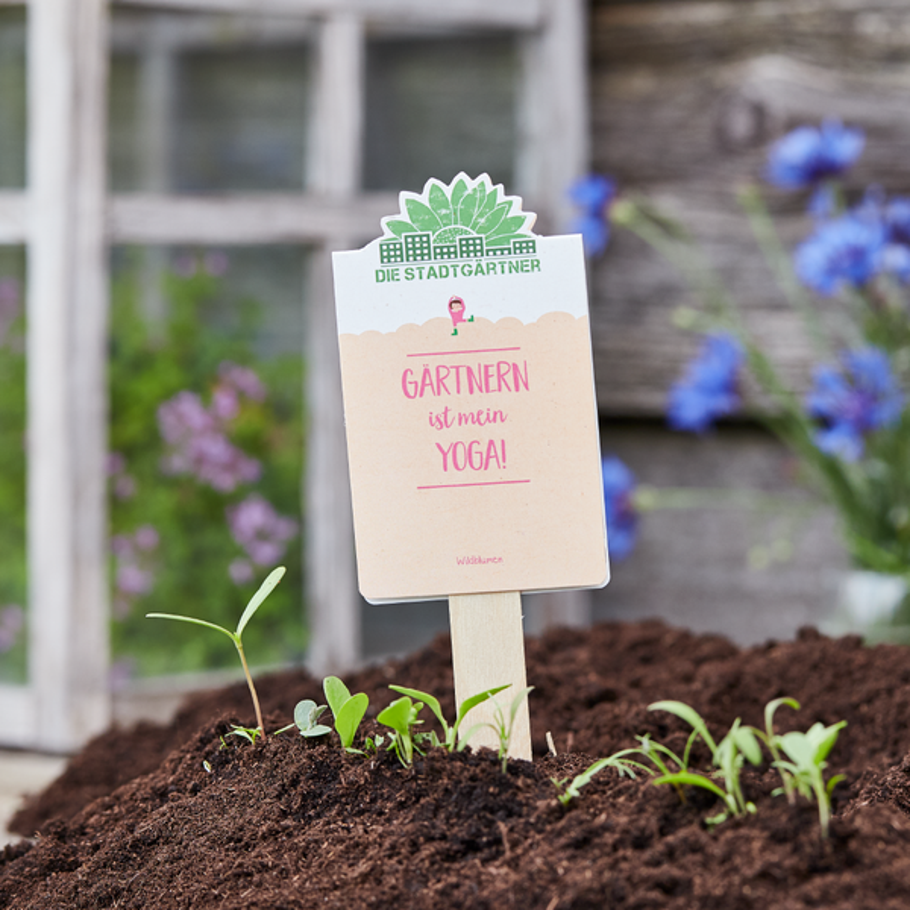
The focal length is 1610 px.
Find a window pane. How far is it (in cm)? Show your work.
Position in the image: (205, 454)
Opposite edges: (196, 669), (211, 251)
Size in pixels = √((211 − 196)² + (669 − 251)²) = 418 px
Actual size ≈ 20.4 cm
Distance = focal length × actual size / size in pixels = 1610 × 20.4 / 418 = 78.6 cm
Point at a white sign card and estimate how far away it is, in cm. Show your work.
Position in the image: (470, 402)
Opposite edges: (452, 181), (486, 590)
Size in pixels = √((486 − 452)² + (590 − 181)²) = 410 px
Actual size ≈ 10.4 cm
Distance = focal length × actual size / size in pixels = 1610 × 10.4 / 410 = 40.8 cm
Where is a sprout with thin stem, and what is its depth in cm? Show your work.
Position in the image: (237, 636)
Opposite edges: (252, 742), (269, 575)
Size in pixels = √((269 − 252)² + (742 − 575)²) = 168 px
Actual size ≈ 4.2 cm
Distance = focal length × actual size / size in pixels = 1610 × 4.2 / 168 = 40.2 cm
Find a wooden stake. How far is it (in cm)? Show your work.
Position in the image: (490, 663)
Opposite edges: (480, 595), (510, 757)
Size in pixels = √((510 − 480)² + (757 − 595)²) = 165 px
Actual size ≈ 4.2 cm
Distance = focal length × actual size / size in pixels = 1610 × 4.2 / 165 = 41.0 cm
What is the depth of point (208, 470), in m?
0.795
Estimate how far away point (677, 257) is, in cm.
83.8
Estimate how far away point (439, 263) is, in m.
0.408
